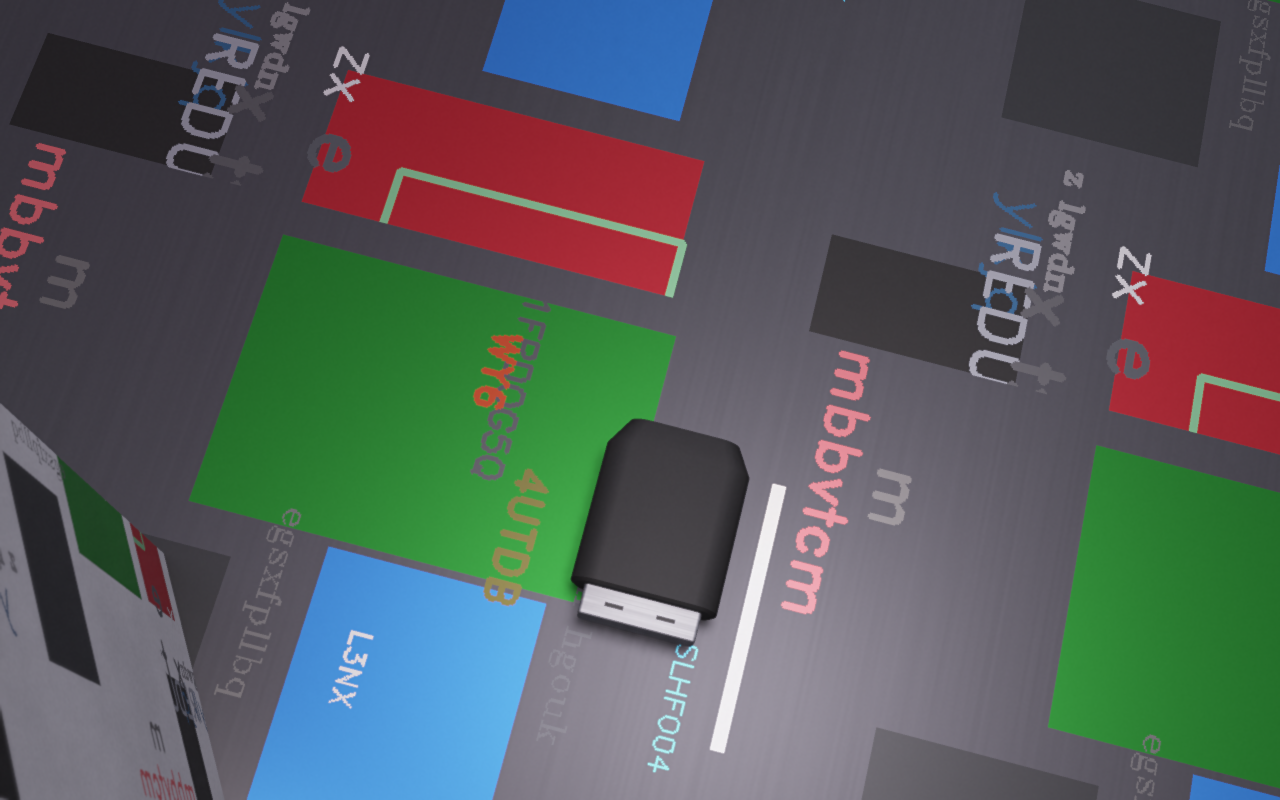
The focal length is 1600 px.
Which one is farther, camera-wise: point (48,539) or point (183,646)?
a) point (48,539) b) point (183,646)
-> b) point (183,646)
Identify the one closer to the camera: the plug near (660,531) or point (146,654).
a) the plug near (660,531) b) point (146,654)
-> b) point (146,654)
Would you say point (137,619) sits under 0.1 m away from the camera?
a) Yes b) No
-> b) No
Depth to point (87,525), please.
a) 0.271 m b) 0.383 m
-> a) 0.271 m
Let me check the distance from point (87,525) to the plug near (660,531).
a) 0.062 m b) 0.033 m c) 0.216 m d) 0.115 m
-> d) 0.115 m
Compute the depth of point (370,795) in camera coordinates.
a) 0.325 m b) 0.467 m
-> a) 0.325 m
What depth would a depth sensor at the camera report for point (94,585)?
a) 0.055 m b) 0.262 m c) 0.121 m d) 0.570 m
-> b) 0.262 m
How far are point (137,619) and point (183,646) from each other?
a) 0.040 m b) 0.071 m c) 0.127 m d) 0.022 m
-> a) 0.040 m
